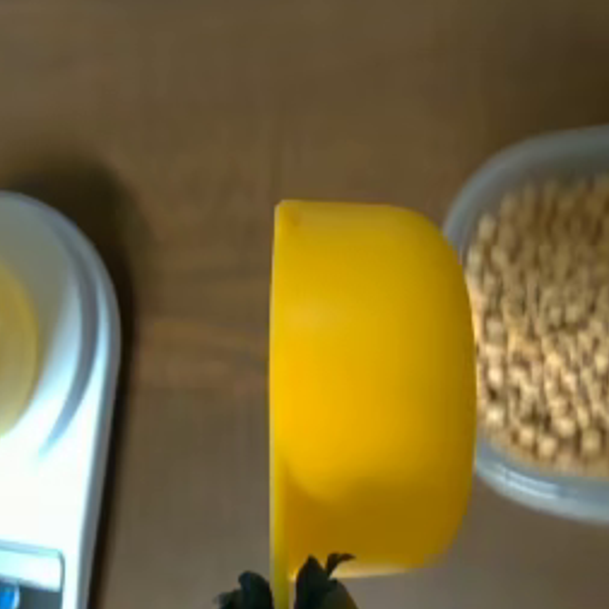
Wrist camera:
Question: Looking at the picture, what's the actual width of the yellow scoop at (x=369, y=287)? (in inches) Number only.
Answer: 1.2

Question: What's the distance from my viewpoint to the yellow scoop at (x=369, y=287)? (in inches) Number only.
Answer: 4.5

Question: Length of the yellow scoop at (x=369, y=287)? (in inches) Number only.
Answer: 2.2

